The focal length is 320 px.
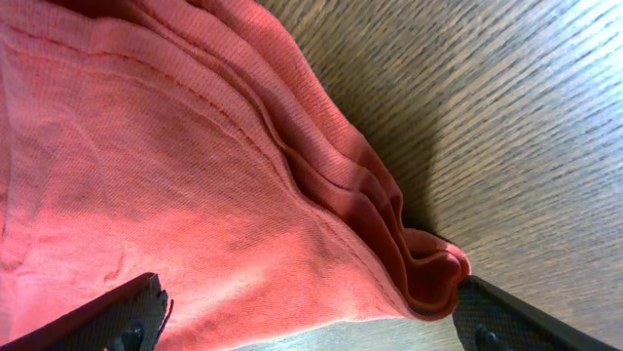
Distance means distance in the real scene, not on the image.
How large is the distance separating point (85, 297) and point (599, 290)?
234 millimetres

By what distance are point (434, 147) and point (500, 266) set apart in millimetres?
58

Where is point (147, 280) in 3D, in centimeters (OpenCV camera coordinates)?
(-4.5, 2.9, 8.7)

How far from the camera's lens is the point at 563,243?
95 mm

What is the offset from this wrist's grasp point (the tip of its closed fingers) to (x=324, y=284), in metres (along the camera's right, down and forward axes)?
(0.006, 0.006, 0.022)

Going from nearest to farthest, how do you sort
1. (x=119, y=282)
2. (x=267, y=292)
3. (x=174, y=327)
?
(x=267, y=292) < (x=119, y=282) < (x=174, y=327)

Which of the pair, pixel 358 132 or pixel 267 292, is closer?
pixel 358 132

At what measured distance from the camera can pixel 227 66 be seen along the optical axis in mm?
72

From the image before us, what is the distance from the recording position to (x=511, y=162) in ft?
0.26

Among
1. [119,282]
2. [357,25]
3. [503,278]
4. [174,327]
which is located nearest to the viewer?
[357,25]

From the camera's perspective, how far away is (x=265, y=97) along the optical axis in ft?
0.24

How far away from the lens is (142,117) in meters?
0.08

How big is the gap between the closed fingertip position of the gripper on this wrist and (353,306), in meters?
0.03

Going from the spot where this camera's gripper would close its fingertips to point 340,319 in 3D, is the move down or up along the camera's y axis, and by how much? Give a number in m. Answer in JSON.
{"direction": "down", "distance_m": 0.024}

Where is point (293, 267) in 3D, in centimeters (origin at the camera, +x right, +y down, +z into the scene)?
(-0.6, 3.4, 11.6)

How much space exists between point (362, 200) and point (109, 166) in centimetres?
7.9

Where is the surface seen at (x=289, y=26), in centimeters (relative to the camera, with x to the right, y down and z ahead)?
(-0.4, -3.1, 6.7)

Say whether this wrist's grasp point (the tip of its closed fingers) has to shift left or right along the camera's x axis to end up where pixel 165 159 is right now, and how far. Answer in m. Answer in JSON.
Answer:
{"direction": "left", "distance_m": 0.041}

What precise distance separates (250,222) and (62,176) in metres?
0.07

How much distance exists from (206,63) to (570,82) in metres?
0.08

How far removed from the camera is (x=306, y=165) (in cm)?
7.9

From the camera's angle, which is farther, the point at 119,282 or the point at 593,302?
the point at 119,282

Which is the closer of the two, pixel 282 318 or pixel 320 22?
pixel 320 22

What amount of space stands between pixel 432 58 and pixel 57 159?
0.370 feet

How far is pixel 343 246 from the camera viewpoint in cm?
9.4

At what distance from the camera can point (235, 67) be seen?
0.07 metres

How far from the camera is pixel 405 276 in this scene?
0.296ft
